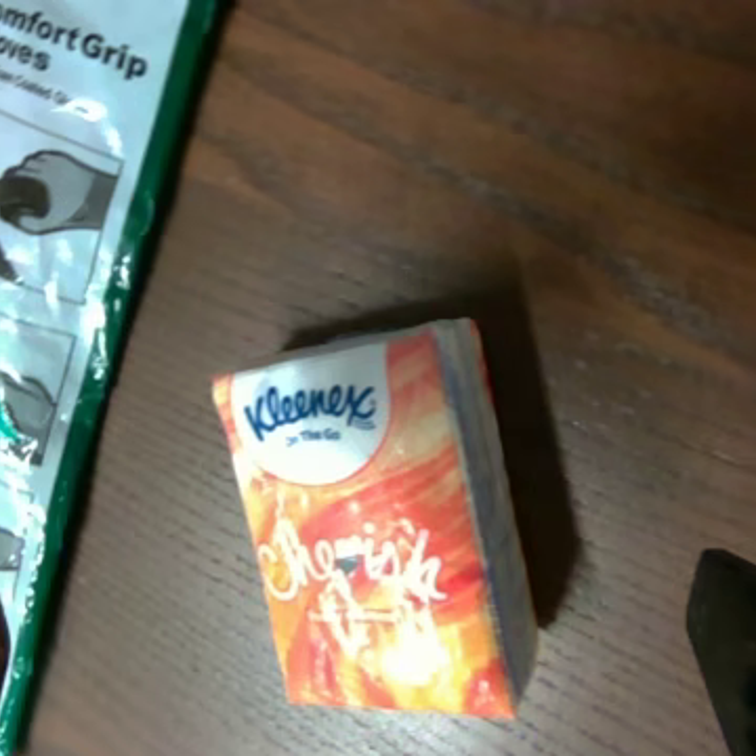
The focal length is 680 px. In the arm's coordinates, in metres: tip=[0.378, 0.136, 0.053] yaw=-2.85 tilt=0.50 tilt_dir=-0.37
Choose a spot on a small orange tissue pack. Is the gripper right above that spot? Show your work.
Small orange tissue pack: at (362, 431)
Going straight down, the gripper lands at: (402, 544)
Error right in the image ≈ -0.008 m
Error up in the image ≈ 0.020 m
Image right, in the arm's axes = (cos(yaw), sin(yaw)) = (cos(-2.85), sin(-2.85)) = (-0.958, -0.287)
Image up, in the arm's axes = (-sin(yaw), cos(yaw)) = (0.287, -0.958)
Move = error right × image right + error up × image up = -0.008 × (-0.958, -0.287) + 0.020 × (0.287, -0.958) = (0.013, -0.017) m
Goal = tip + move = (0.378, 0.136) + (0.013, -0.017) = (0.391, 0.119) m
Distance to move = √(0.013² + (-0.017)²) = 0.021 m
Lined up (within 0.02 m)? 0.021 ≥ 0.02, so no
